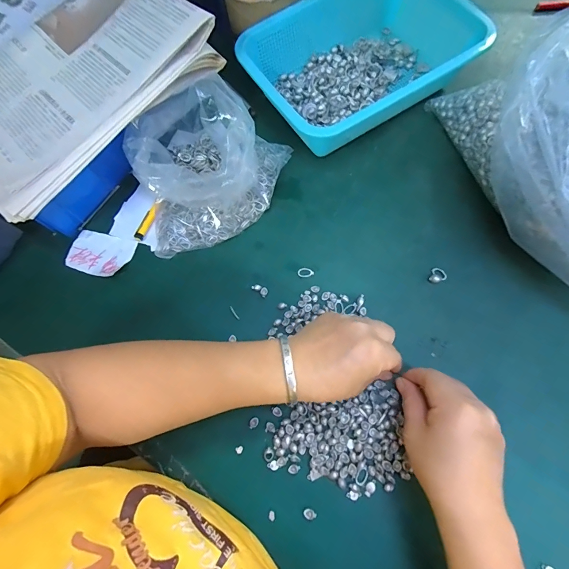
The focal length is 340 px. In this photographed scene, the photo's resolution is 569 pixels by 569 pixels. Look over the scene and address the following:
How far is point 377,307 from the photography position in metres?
0.362

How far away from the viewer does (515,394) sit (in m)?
0.331

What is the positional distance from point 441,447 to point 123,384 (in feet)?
0.795

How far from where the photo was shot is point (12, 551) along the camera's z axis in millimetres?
144

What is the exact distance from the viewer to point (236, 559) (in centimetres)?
22.6

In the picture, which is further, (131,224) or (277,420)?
(131,224)

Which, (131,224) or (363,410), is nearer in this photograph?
(363,410)

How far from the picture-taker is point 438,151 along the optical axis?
0.414 m

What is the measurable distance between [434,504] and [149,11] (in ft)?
1.701

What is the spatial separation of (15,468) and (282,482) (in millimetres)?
209

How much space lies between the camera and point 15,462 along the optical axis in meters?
0.191

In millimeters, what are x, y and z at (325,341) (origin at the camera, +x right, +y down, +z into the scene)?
(34, 48, 281)

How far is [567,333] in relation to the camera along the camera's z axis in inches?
13.67

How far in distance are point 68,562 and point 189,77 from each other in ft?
1.335

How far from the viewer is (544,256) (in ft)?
1.098

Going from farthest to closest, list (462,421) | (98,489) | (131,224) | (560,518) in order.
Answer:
(131,224)
(560,518)
(462,421)
(98,489)

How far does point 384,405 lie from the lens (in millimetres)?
324

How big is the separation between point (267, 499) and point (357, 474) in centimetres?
8.6

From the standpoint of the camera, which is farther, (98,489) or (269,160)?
(269,160)

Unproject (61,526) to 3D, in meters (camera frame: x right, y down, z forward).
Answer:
(-0.110, 0.119, 0.165)

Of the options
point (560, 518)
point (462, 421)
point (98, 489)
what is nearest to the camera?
point (98, 489)

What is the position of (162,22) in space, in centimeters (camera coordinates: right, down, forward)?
(-12.3, -26.3, 33.8)

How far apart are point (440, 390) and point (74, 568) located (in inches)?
10.00
